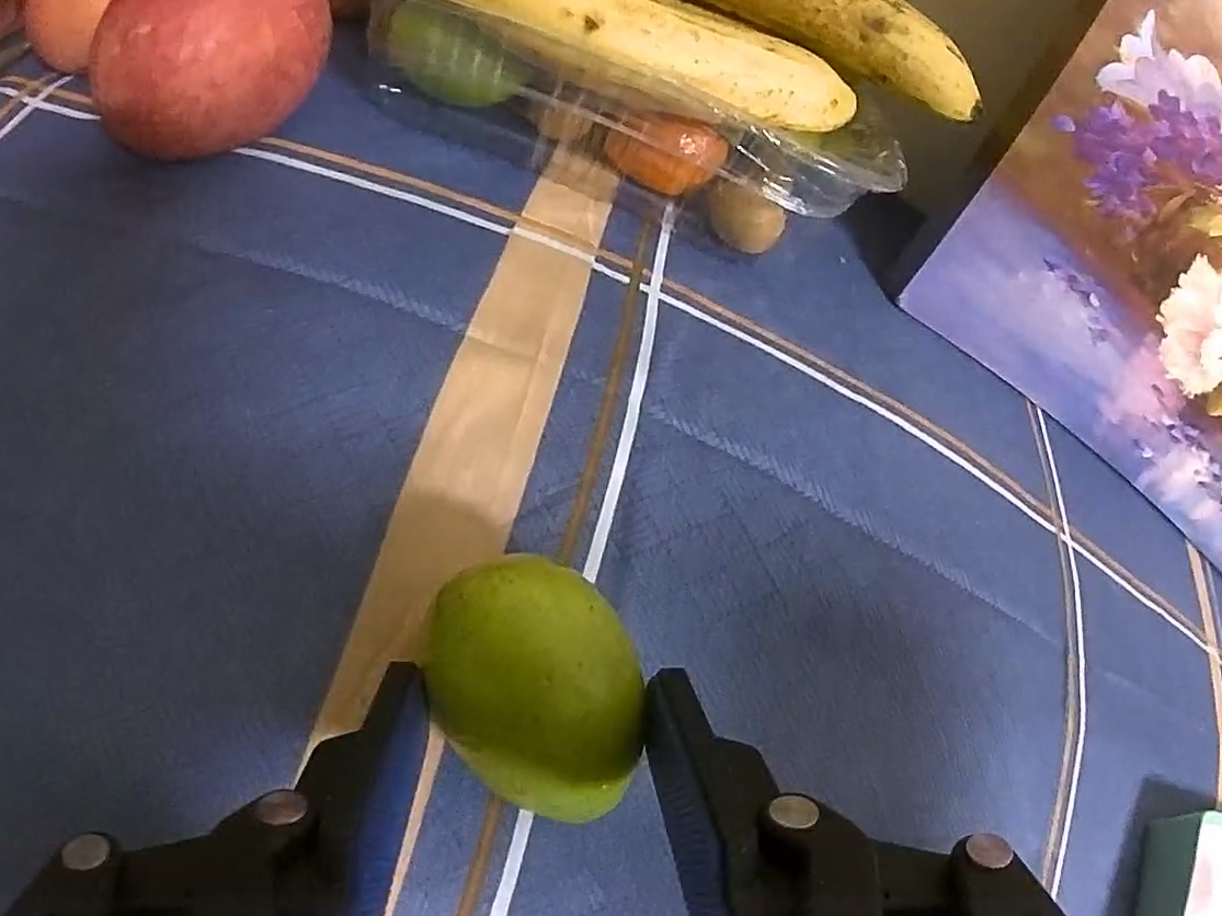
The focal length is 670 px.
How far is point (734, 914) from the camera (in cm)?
6.0
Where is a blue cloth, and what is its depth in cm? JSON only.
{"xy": [26, 437], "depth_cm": 12.5}
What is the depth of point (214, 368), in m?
0.146
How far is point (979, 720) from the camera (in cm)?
16.7
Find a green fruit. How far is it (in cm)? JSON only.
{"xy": [532, 664], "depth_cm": 10.1}
